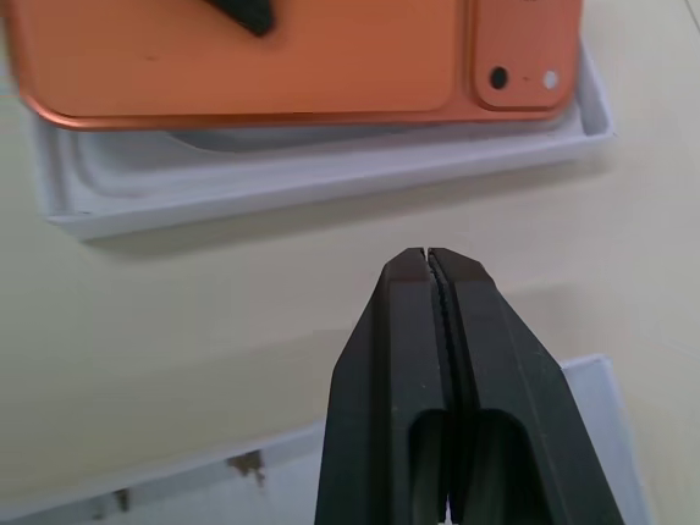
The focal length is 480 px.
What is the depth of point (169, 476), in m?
0.134
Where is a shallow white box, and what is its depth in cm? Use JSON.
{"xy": [106, 183], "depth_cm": 14.8}
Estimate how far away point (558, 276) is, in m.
0.183
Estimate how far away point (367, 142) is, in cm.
17.0
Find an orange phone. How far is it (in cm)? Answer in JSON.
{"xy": [477, 49], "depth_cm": 15.6}
